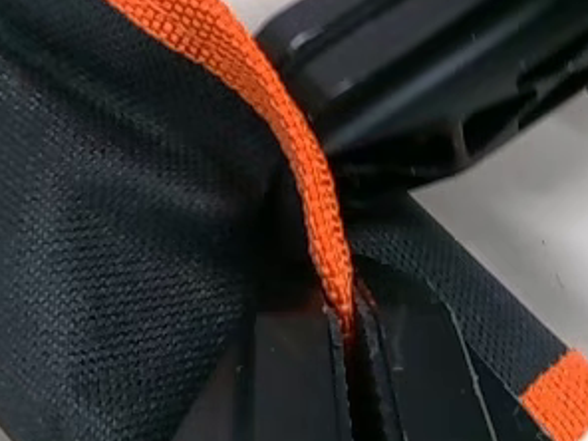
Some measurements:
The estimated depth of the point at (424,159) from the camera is 106 mm.
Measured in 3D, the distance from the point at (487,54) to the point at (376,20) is 15 mm.
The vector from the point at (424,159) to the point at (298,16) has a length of 25 mm.
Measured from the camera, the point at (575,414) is 106 mm away.
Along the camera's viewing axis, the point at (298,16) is 104 mm out.
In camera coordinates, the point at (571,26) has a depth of 103 mm.
